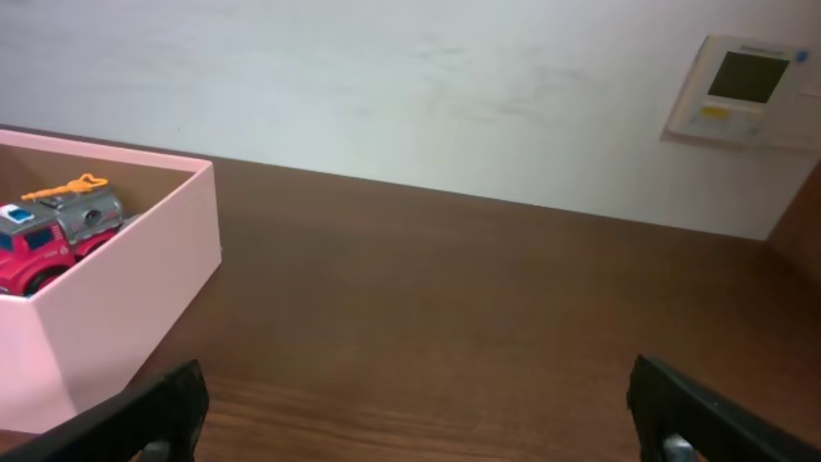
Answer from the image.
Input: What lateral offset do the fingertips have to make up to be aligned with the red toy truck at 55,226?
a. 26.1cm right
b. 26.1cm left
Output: b
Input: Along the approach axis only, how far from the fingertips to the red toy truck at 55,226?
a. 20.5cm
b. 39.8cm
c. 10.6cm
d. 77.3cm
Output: a
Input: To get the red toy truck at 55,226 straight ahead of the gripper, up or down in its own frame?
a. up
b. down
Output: b
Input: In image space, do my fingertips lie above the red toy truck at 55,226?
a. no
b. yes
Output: a
